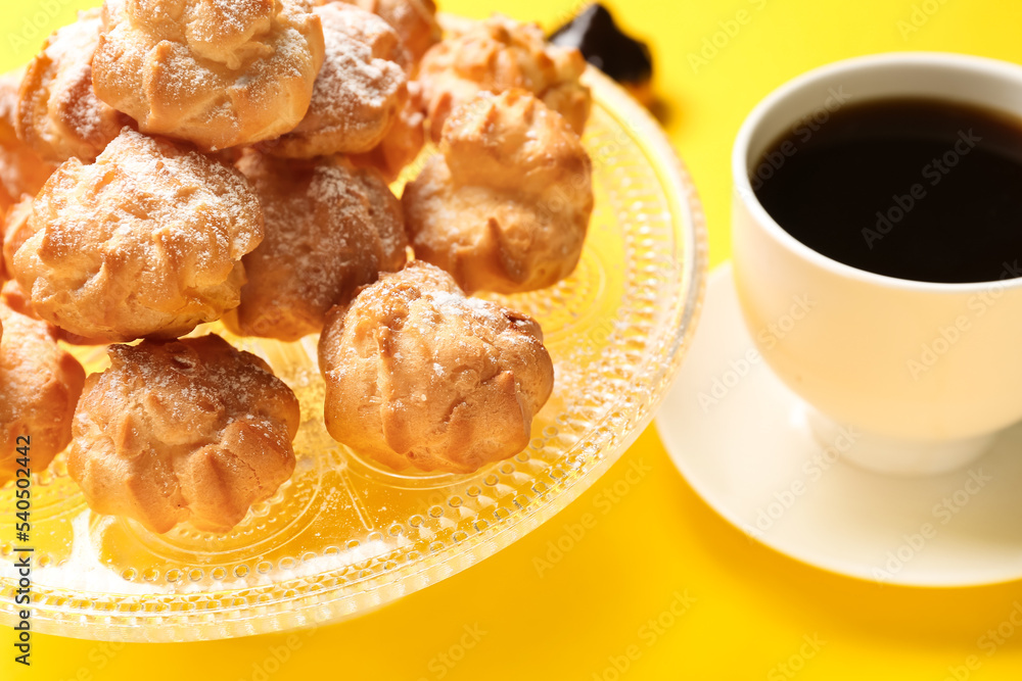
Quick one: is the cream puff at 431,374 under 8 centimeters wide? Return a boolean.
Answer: true
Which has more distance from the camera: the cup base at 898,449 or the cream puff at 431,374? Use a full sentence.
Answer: Between the cup base at 898,449 and the cream puff at 431,374, the one that lies farther from the camera is the cup base.
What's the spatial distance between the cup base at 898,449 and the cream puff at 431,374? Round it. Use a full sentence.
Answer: The distance from the cup base at 898,449 to the cream puff at 431,374 is 14 centimeters.
